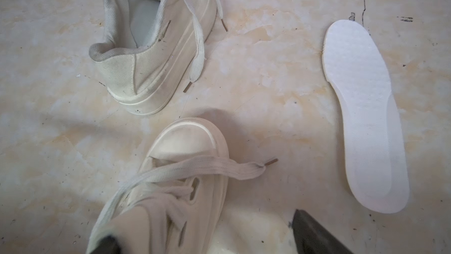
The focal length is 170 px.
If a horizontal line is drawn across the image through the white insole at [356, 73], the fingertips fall below it.
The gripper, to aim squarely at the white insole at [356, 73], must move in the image up.
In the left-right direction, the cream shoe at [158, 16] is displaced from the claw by 6.3 cm to the left.
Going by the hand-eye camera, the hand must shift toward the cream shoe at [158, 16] up.
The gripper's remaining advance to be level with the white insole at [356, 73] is 17.4 cm.
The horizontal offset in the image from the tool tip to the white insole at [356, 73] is 18.7 cm to the right.
